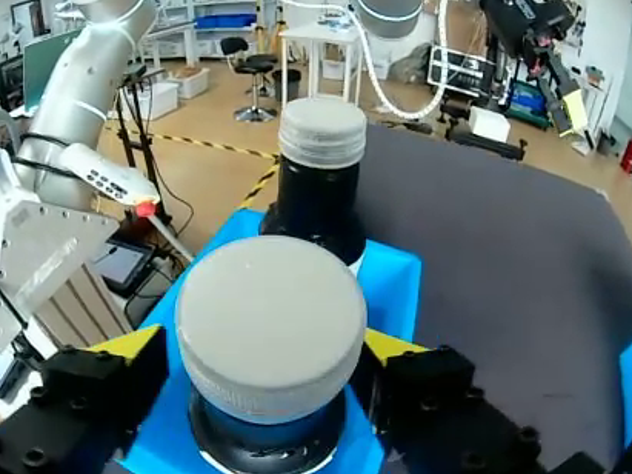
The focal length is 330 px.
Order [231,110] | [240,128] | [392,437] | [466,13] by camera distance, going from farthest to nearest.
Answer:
[466,13]
[231,110]
[240,128]
[392,437]

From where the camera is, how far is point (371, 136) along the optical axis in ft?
1.931

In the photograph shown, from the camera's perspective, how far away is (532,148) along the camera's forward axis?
2.595 metres

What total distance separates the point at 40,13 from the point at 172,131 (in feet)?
16.107

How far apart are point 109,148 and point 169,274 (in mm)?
1800

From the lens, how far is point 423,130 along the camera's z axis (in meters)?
2.564

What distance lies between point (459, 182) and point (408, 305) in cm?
34.4

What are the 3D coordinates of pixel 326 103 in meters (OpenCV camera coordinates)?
(0.006, -0.061, 0.141)

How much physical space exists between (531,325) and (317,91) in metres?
2.934

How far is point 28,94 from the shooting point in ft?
2.027

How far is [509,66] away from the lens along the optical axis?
113.48 inches

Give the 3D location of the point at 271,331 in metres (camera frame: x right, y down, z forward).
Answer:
(-0.009, 0.021, 0.069)

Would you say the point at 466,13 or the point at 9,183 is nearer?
the point at 9,183

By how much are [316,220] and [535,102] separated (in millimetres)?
4276

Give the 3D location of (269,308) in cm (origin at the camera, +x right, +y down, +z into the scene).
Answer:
(-1.0, 1.6, 7.3)

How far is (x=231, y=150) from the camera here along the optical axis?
2064mm

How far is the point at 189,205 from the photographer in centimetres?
161.4

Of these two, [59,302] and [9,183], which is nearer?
[9,183]

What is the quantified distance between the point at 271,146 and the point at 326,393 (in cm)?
215.9

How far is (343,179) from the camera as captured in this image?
0.474ft

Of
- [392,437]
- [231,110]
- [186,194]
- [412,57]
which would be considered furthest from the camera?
[412,57]

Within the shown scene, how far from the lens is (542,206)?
46.7 centimetres

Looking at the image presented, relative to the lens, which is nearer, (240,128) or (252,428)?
(252,428)
